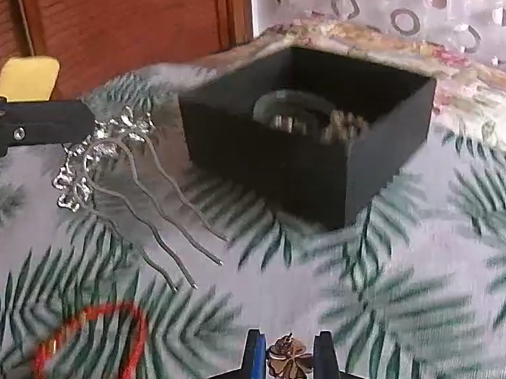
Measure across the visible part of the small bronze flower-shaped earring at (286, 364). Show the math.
True size ≈ 1.4 cm
Edges: (273, 377), (305, 346)
Apparent size = √((305 - 273)² + (377 - 346)²) = 45 px
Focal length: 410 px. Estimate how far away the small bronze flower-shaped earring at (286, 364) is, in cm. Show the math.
Depth = focal length · true size / apparent size = 410 · 1.4 / 45 = 12.8 cm
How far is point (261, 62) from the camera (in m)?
0.292
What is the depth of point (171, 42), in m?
1.112
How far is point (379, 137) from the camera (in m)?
0.214
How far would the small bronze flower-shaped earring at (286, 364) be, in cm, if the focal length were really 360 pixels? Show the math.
Depth = focal length · true size / apparent size = 360 · 1.4 / 45 = 11.2 cm
